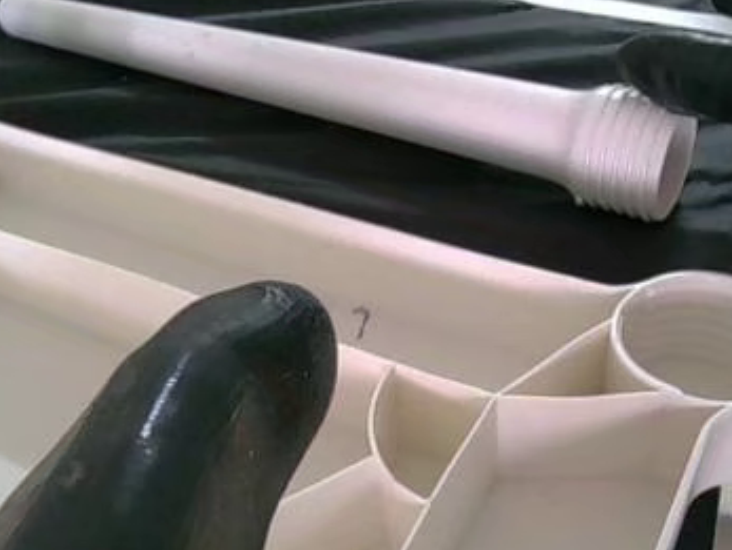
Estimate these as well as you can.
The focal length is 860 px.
Query: Say the depth of the spot at (380, 264). A rough figure will do.
Result: 31cm
Query: From the viewpoint of this shot, is the spot at (60, 192) under 20cm away? (yes/no)
Result: no
Query: Of the two, the spot at (30, 108) and the spot at (534, 302), which one is farther back?
Result: the spot at (30, 108)
Query: Work out how far the spot at (534, 302) is from the spot at (722, 466). A rough figure will do.
Result: 8cm
